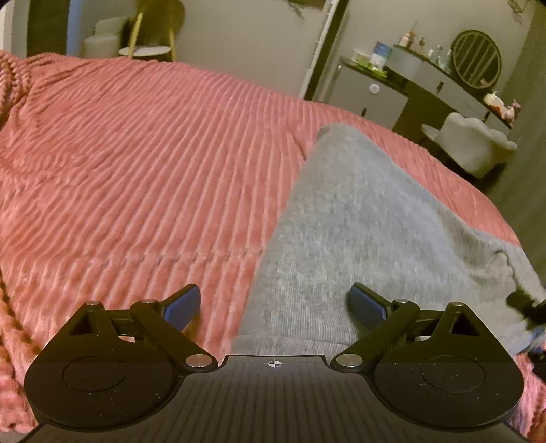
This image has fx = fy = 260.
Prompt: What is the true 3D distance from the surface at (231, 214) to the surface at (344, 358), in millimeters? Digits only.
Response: 169

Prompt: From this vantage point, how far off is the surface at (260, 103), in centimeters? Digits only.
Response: 39.8

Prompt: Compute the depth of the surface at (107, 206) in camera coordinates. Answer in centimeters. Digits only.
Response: 18.0

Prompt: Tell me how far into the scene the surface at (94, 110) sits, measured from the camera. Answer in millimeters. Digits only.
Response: 270

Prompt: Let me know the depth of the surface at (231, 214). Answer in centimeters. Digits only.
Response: 21.5

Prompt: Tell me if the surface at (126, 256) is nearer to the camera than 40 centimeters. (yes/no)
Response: yes

